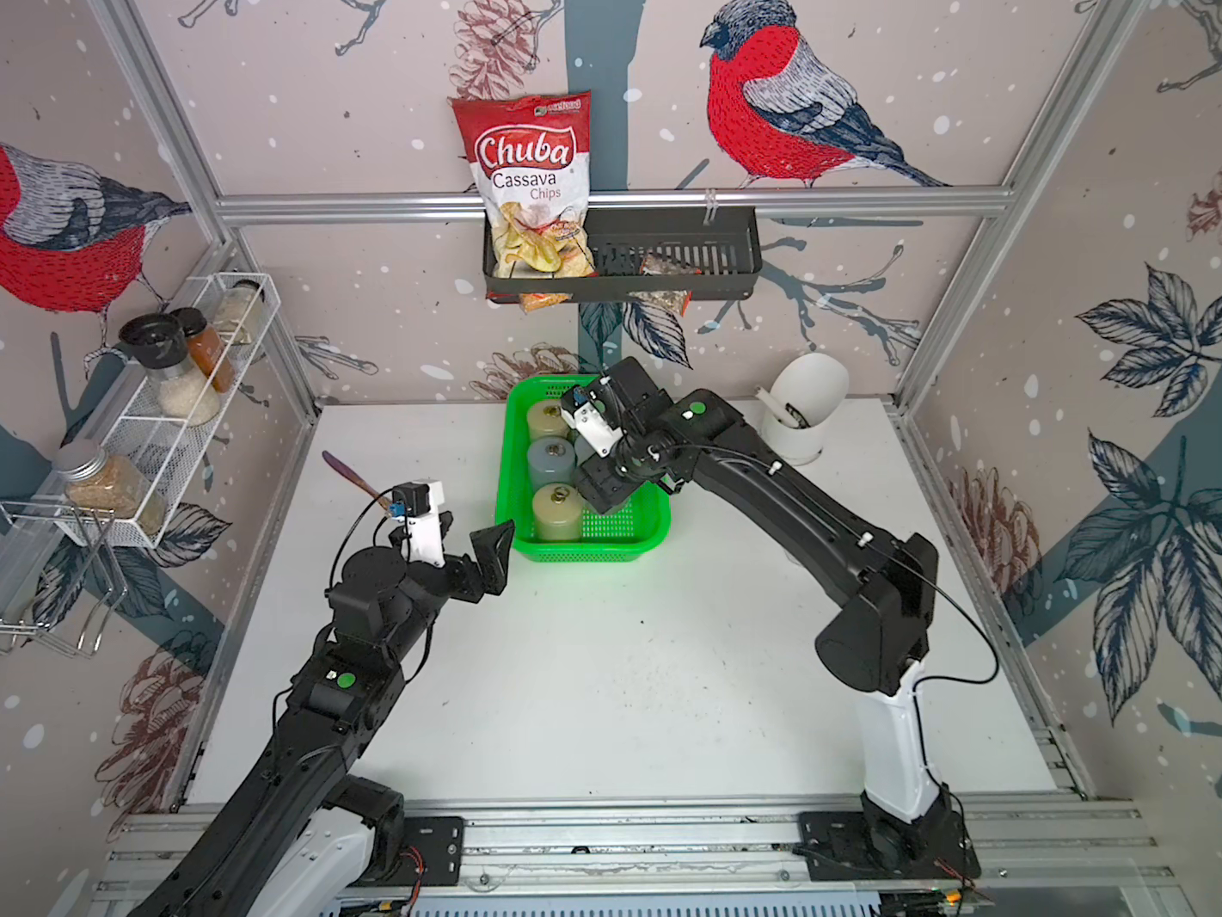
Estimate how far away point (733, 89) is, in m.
0.86
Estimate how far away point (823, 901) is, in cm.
71.5
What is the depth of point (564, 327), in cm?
116.3
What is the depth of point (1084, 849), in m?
0.75
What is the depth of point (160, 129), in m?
0.84
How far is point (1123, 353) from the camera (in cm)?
77.2
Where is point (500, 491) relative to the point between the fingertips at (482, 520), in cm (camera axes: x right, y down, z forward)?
-0.3, -2.2, 21.8
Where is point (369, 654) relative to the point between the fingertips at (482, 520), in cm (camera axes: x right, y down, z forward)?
-7.7, 10.4, -18.1
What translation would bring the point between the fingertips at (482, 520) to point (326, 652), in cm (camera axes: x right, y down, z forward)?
-12.3, 10.7, -16.6
